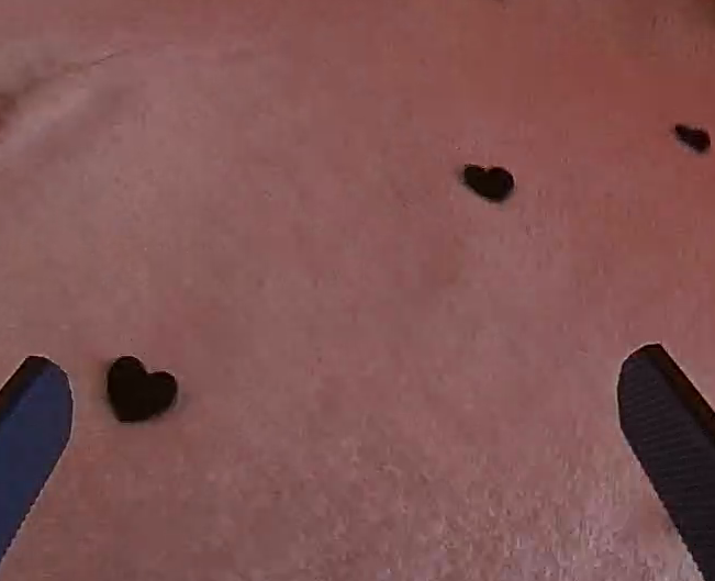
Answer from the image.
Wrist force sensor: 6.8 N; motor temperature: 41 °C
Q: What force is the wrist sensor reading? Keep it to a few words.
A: 6.8 N
Q: What is the distance between the camera and the spot near (343, 269)? (in centimeters)
A: 19.3
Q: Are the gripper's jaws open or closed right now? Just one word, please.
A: Open
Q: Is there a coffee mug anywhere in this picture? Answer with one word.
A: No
Q: Depth reading at pixel (257, 211)? (in centimeters)
A: 19.8
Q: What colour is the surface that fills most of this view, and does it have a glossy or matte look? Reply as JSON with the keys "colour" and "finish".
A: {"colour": "dusky pink", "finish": "mostly matte"}
